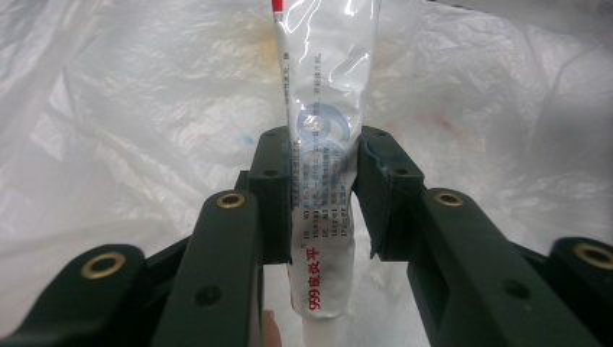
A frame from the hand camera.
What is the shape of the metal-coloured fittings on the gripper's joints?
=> Round, like rings
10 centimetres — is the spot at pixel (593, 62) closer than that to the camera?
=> No
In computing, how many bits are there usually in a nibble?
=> Four bits
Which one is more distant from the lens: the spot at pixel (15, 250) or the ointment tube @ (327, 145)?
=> spot at pixel (15, 250)
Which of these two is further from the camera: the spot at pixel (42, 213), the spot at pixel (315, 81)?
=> spot at pixel (42, 213)
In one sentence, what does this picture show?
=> A black gripper is holding a white tube with Chinese writing on it in front of wrinkled plastic sheeting.
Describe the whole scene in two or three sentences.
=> A black two-fingered gripper is holding a white tube with a white cap, printed with red and dark lettering. Behind it is a crinkled, translucent plastic sheet with a few faint coloured marks. A fingertip is just visible near the bottom of the picture.
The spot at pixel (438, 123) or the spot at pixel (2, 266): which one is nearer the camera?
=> spot at pixel (2, 266)
